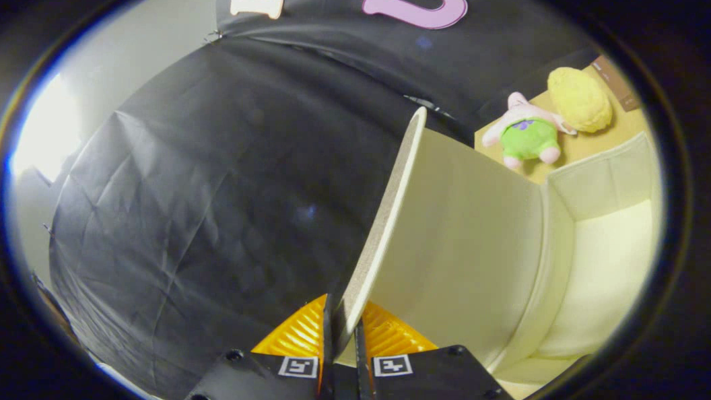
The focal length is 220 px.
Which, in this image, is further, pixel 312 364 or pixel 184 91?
pixel 184 91

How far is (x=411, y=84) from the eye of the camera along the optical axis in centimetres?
74.4

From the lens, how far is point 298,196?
1.801ft

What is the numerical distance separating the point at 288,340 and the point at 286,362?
0.02 m

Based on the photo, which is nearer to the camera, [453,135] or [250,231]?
[250,231]

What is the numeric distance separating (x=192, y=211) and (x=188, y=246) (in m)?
0.10

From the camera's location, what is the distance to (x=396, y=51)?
63.2cm

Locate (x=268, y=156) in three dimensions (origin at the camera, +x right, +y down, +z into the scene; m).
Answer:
(-0.236, -0.139, 0.561)

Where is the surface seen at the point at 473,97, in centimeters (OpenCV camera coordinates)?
(45.8, -45.5, 67.8)

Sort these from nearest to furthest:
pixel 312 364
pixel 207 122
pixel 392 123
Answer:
pixel 312 364
pixel 207 122
pixel 392 123

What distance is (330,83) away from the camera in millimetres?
701

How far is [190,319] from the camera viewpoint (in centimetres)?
34.5

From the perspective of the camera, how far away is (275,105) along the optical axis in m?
0.62

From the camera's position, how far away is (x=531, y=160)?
395 millimetres

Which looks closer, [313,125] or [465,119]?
[313,125]

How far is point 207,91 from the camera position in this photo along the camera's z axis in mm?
574

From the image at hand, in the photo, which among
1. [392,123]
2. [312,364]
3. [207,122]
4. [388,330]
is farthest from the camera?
[392,123]

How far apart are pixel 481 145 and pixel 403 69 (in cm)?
43.7

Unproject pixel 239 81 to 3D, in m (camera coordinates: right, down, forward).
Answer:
(-0.415, -0.505, 0.616)

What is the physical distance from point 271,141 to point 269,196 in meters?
0.19

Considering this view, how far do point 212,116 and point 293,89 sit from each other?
293 millimetres

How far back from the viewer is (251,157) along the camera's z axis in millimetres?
547

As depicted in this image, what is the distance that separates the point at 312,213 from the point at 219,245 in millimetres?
254
